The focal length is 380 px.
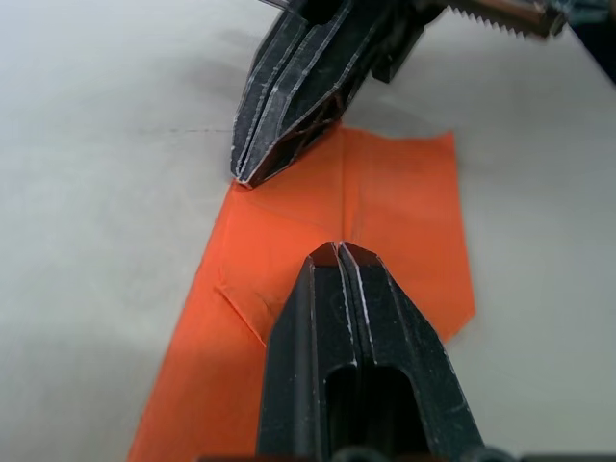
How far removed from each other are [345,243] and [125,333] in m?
0.06

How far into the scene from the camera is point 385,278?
0.07 metres

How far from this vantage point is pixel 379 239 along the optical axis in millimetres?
112

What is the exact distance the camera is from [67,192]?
10.7 centimetres

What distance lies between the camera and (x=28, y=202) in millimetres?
104

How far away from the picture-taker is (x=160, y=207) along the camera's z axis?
0.357 feet

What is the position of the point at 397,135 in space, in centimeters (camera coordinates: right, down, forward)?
(3.3, -3.5, 13.8)

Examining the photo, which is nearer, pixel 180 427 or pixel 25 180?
pixel 180 427

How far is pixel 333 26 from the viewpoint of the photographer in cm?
10.7

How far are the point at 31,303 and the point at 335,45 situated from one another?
102 millimetres

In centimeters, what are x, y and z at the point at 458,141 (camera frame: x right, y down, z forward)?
(5.5, -3.3, 13.9)

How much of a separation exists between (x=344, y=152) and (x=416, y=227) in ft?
0.12

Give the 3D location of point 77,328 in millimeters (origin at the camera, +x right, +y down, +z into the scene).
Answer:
(-53, 23, 86)

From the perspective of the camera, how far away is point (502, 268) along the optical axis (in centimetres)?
10.9

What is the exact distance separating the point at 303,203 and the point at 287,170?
0.01 metres

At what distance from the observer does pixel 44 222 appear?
0.332 feet

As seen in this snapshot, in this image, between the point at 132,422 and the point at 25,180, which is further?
the point at 25,180

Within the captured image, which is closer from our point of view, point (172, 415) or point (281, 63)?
point (172, 415)

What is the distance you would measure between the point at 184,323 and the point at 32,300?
0.04 metres

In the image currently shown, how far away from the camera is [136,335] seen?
8.7 centimetres
